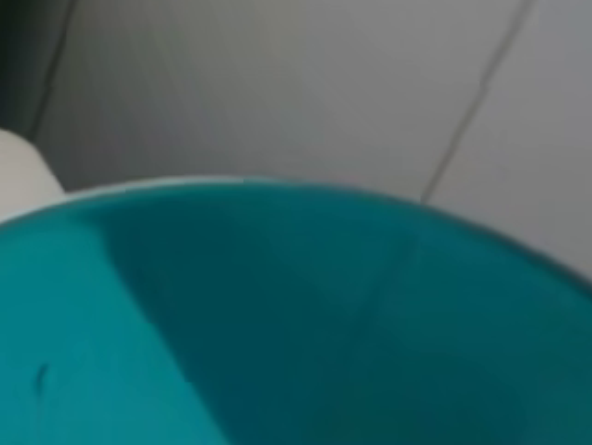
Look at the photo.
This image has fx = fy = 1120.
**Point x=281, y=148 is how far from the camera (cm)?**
59.8 cm, roughly.

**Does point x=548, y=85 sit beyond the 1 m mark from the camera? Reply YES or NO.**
NO

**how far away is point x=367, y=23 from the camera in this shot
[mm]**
About 546 mm.

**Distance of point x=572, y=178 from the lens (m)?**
I'd estimate 0.477 m.

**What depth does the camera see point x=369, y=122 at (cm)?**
Depth: 55.2 cm.

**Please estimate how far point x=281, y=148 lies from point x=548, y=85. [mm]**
roughly 163 mm

